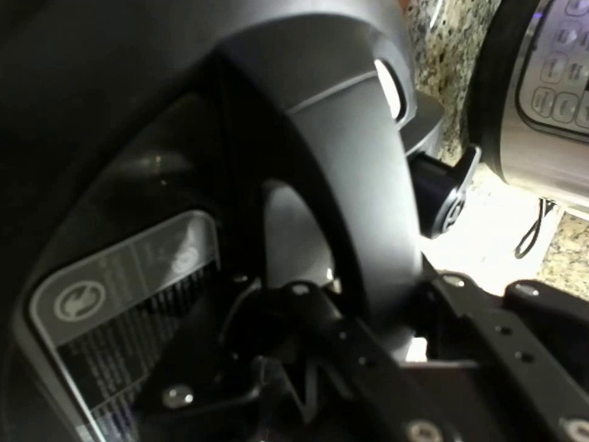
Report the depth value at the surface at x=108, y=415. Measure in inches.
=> The camera is 6.0 inches from the surface at x=108, y=415.
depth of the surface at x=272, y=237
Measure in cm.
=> About 14.3 centimeters from the camera.
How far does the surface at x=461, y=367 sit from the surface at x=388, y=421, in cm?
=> About 3.2 centimeters apart.
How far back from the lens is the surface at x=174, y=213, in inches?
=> Around 5.5 inches.
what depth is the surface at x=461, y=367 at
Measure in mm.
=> Looks like 95 millimeters.
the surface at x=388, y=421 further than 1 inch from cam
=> yes
